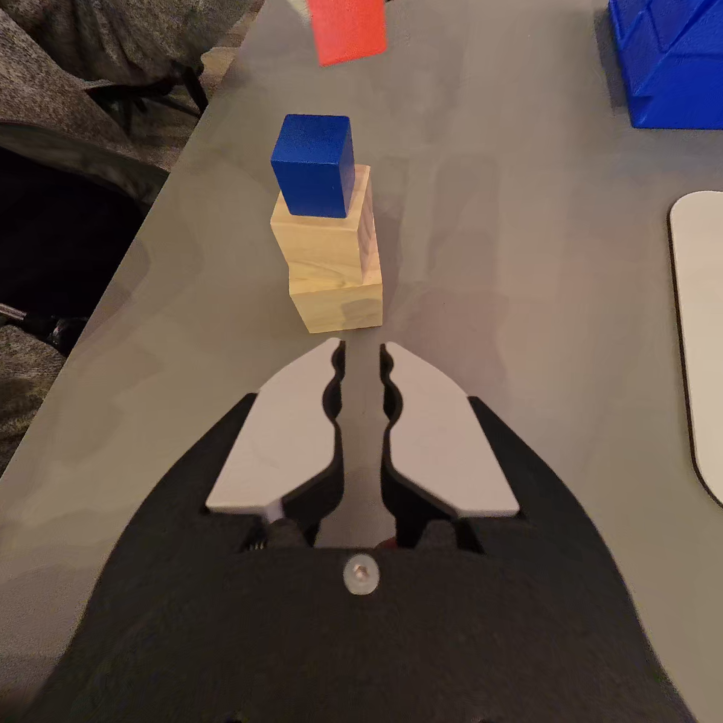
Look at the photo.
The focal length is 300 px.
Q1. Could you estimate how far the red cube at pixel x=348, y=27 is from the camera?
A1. Maybe 0.083m.

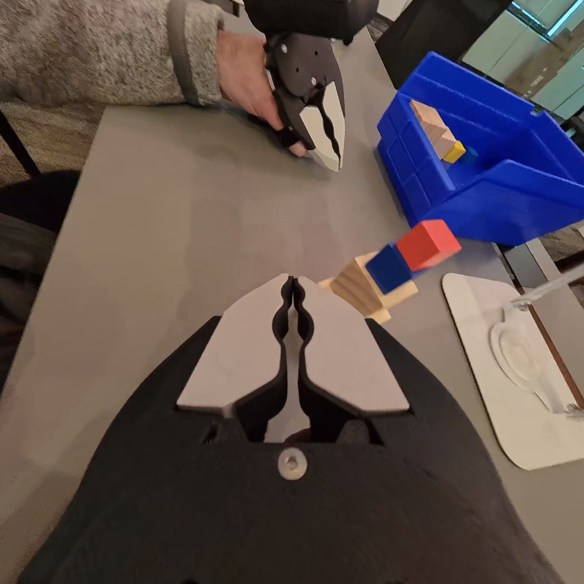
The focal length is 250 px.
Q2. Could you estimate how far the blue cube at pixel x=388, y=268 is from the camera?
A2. Maybe 0.153m.

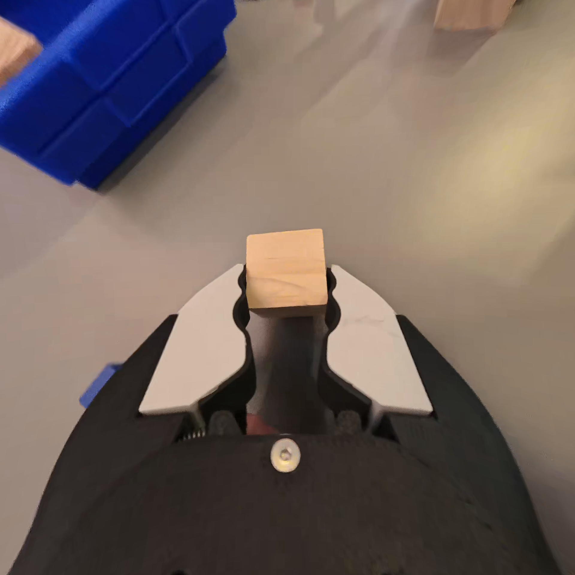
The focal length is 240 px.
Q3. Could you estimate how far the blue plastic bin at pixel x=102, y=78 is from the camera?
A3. Maybe 0.162m.

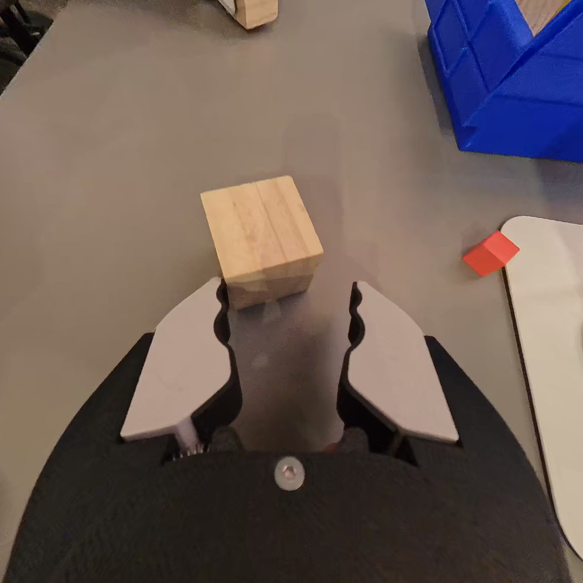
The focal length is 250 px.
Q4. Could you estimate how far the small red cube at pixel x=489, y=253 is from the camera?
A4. Maybe 0.175m.

